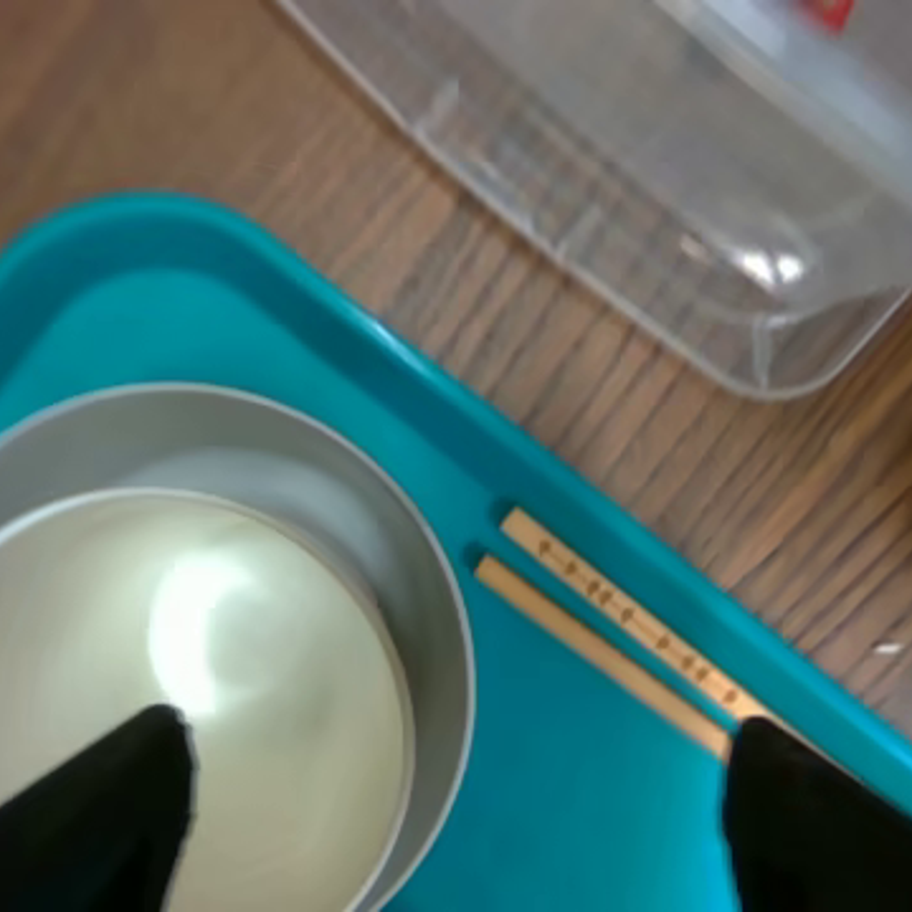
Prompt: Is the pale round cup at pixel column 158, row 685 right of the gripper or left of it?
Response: Left.

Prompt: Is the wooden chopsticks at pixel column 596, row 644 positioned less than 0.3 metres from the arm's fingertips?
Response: Yep.

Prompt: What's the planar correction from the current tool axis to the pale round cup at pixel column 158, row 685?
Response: Left by 0.076 metres, down by 0.070 metres.

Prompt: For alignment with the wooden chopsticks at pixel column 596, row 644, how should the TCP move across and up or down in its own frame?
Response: Right by 0.035 metres, down by 0.061 metres.

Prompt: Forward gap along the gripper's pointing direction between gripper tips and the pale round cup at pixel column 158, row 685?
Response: 0.089 metres.

